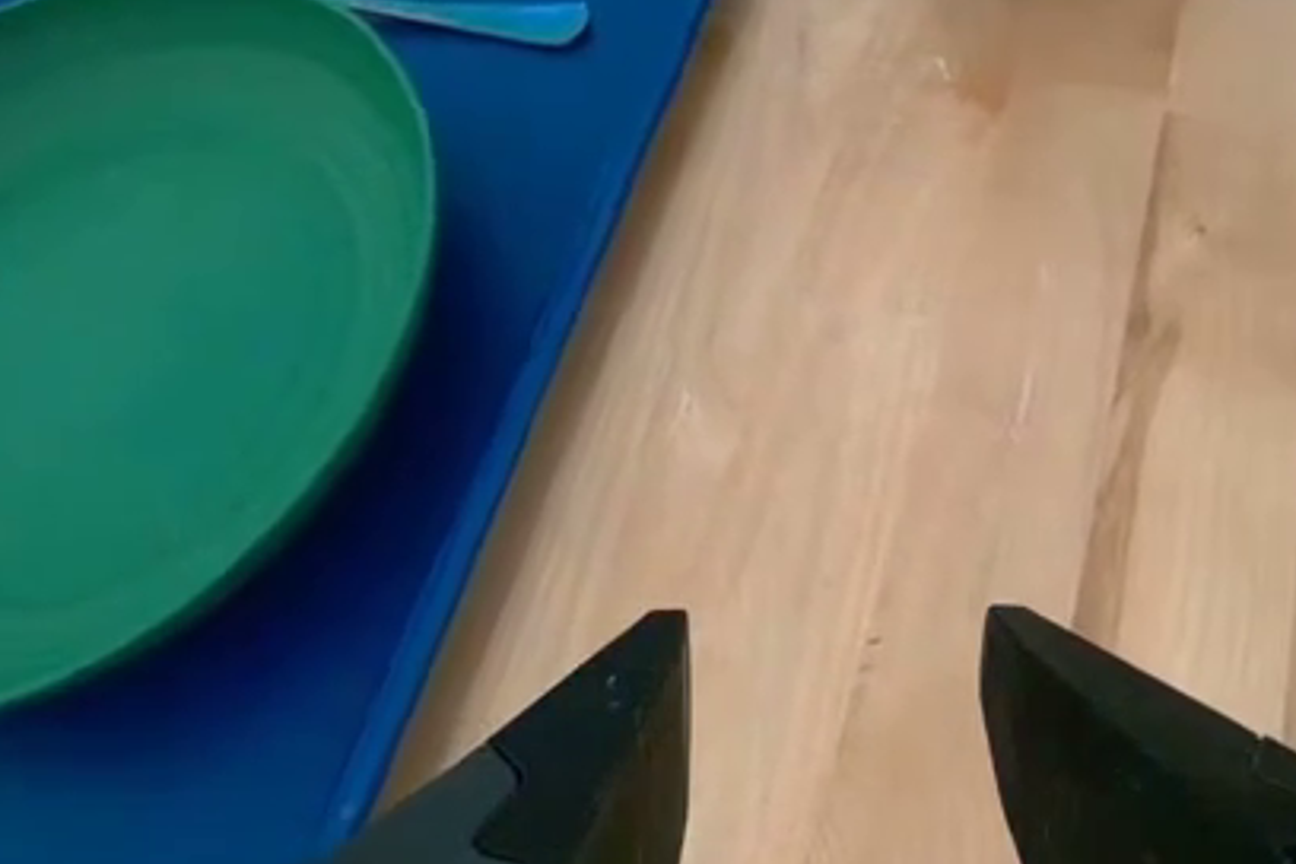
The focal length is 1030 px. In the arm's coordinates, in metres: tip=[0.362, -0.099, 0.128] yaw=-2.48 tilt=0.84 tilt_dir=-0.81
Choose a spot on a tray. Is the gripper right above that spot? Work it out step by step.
Tray: at (201, 763)
Going straight down, the gripper lands at: (859, 854)
Error right in the image ≈ -0.167 m
Error up in the image ≈ 0.026 m
Image right, in the arm's axes = (cos(yaw), sin(yaw)) = (cos(-2.48), sin(-2.48)) = (-0.789, -0.614)
Image up, in the arm's axes = (-sin(yaw), cos(yaw)) = (0.614, -0.789)
Move = error right * image right + error up * image up = -0.167 * (-0.789, -0.614) + 0.026 * (0.614, -0.789) = (0.148, 0.082) m
Target = tip + move = (0.362, -0.099) + (0.148, 0.082) = (0.510, -0.017) m
Distance to move = sqrt(0.148^2 + 0.082^2) = 0.169 m
Lined up (within 0.02 m)? 0.169 >= 0.02, so no
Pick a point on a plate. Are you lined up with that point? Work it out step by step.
Plate: at (74, 252)
Going straight down, the gripper lands at: (859, 854)
Error right in the image ≈ -0.249 m
Error up in the image ≈ 0.195 m
Image right, in the arm's axes = (cos(yaw), sin(yaw)) = (cos(-2.48), sin(-2.48)) = (-0.789, -0.614)
Image up, in the arm's axes = (-sin(yaw), cos(yaw)) = (0.614, -0.789)
Move = error right * image right + error up * image up = -0.249 * (-0.789, -0.614) + 0.195 * (0.614, -0.789) = (0.316, -0.001) m
Target = tip + move = (0.362, -0.099) + (0.316, -0.001) = (0.678, -0.100) m
Distance to move = sqrt(0.316^2 + (-0.001)^2) = 0.316 m
Lined up (within 0.02 m)? 0.316 >= 0.02, so no
